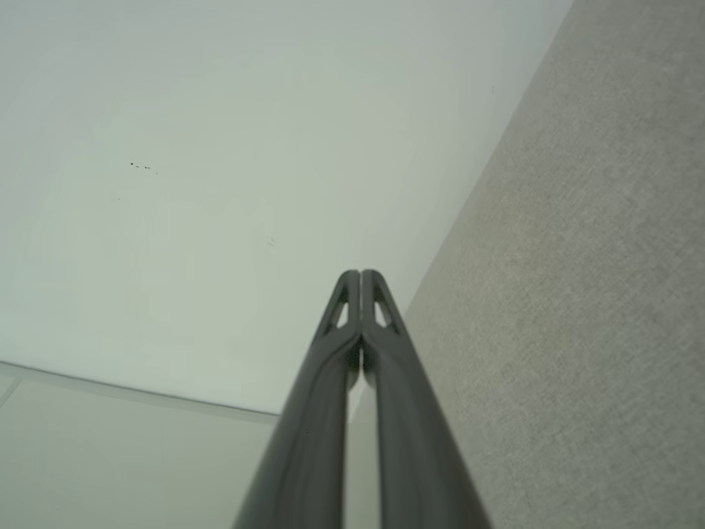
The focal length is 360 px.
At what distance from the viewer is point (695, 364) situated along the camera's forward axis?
13.8 centimetres

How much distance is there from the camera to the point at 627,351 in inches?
6.57

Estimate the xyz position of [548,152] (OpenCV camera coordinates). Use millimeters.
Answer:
(151, -86, 270)

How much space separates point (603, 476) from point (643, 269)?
101 millimetres

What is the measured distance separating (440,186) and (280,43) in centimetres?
33.5

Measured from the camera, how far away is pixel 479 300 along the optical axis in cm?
31.6

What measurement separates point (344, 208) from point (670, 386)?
55.4cm

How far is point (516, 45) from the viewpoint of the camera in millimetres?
492

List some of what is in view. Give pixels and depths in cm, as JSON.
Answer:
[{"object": "grey fabric-covered desk", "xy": [623, 294], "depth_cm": 17.5}, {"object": "pale wall", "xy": [147, 96], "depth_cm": 53.0}]

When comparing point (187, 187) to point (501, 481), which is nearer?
point (501, 481)

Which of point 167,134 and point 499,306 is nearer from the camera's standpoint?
point 499,306

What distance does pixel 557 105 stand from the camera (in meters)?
0.28

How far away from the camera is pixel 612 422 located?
166mm

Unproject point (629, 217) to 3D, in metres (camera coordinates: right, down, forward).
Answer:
(0.145, -0.025, 0.183)

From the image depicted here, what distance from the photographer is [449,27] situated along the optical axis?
48.6cm

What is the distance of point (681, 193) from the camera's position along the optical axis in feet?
0.52

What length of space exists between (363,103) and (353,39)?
89 mm

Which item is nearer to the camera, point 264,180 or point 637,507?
point 637,507
